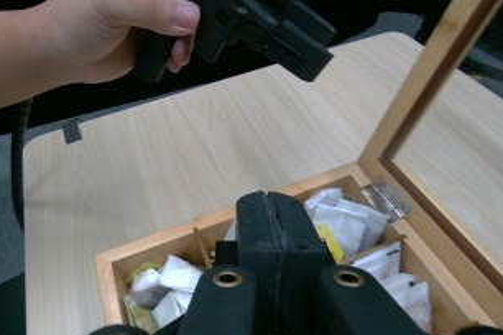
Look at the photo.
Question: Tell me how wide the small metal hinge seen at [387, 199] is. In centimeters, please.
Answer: roughly 2.0 centimeters

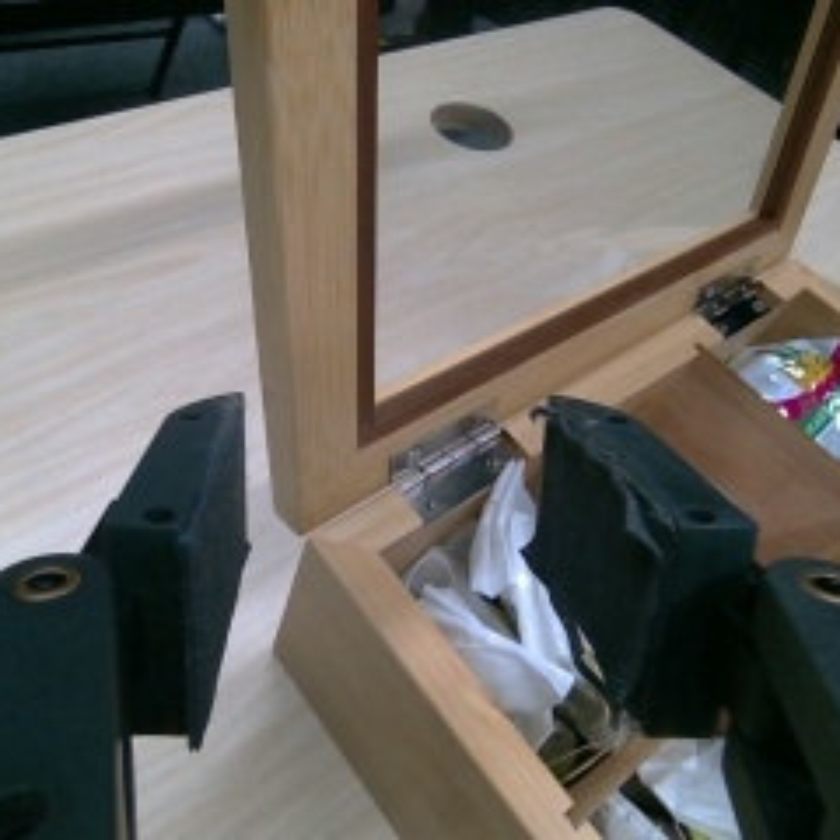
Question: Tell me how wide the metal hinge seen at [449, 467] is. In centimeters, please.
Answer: roughly 1.8 centimeters

